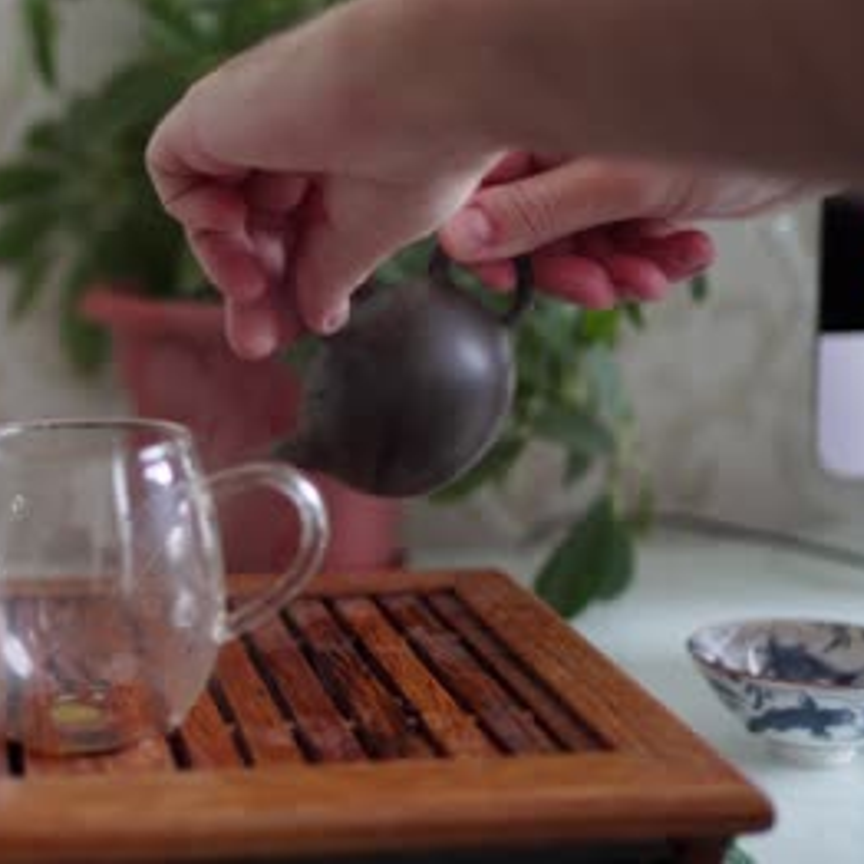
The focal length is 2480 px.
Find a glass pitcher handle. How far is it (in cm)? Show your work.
Position in the image: (305, 549)
Edge pixels: (272, 618), (285, 466)
Size in the image = √((285 − 272)² + (618 − 466)²) = 153 px
True size ≈ 4.2 cm
Depth = focal length × true size / size in the image = 2480 × 4.2 / 153 = 68.1 cm
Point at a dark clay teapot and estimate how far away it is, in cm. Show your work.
Position in the image: (410, 387)
Edge pixels: (324, 469), (529, 265)
Size in the image = √((529 − 324)² + (469 − 265)²) = 289 px
True size ≈ 8.5 cm
Depth = focal length × true size / size in the image = 2480 × 8.5 / 289 = 72.9 cm
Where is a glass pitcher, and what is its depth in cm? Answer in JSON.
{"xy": [97, 578], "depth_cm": 67.1}
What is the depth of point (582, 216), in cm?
78.2
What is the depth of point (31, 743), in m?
0.662
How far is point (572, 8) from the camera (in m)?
0.560
